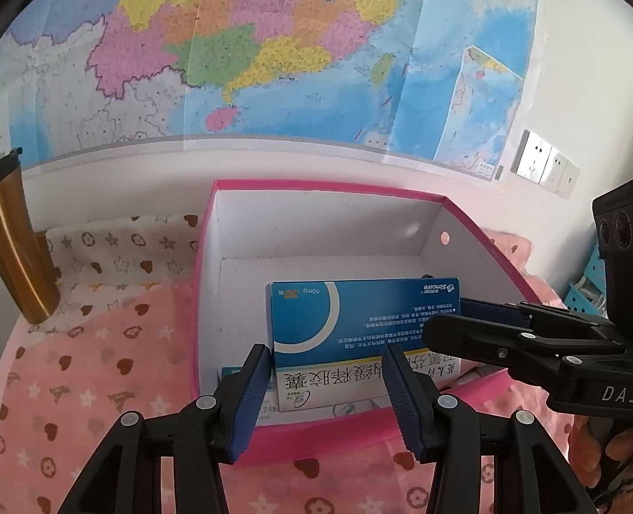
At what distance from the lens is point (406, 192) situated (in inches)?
12.49

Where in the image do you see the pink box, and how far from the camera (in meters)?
(327,186), 0.292 meters

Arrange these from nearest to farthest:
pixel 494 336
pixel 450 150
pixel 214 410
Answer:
1. pixel 214 410
2. pixel 494 336
3. pixel 450 150

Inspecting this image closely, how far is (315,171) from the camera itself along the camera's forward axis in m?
0.32

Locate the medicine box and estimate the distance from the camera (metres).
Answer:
(362, 323), 0.119 metres

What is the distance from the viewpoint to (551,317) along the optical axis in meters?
0.12

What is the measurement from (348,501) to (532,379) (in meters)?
0.16

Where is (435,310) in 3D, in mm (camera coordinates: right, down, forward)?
(61, 27, 130)

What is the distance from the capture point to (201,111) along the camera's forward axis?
24.7cm

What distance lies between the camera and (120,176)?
0.856 ft

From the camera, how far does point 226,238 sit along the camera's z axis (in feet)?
1.00

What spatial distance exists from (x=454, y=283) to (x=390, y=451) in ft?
0.49

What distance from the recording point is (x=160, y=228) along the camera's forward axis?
0.29 meters

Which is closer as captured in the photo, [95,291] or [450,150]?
[95,291]

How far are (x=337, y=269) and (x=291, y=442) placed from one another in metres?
0.24

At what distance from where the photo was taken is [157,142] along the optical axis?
0.830 feet

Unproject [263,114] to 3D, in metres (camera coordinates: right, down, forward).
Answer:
(-0.058, -0.156, 0.265)

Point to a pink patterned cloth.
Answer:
[83,367]

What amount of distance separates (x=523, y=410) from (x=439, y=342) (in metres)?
0.06

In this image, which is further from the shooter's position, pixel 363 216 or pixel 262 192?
pixel 363 216

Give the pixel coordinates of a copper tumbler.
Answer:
[12, 252]
